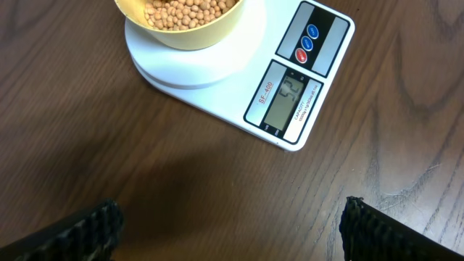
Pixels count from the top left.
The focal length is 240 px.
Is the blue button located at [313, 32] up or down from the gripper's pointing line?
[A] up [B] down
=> A
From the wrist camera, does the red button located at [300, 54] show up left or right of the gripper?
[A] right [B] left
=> A
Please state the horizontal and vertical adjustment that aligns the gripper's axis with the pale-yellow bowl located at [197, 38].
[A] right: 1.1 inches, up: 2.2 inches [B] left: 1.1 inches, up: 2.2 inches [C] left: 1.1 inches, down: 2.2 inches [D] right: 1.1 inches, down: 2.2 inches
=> B
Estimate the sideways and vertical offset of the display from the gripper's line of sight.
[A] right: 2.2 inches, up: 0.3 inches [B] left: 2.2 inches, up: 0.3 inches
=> A
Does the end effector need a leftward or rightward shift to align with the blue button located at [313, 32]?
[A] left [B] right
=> B
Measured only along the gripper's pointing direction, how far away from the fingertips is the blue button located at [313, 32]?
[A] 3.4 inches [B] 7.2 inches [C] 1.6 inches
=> B
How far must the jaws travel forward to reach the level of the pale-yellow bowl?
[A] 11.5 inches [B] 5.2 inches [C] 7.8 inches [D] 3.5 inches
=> B
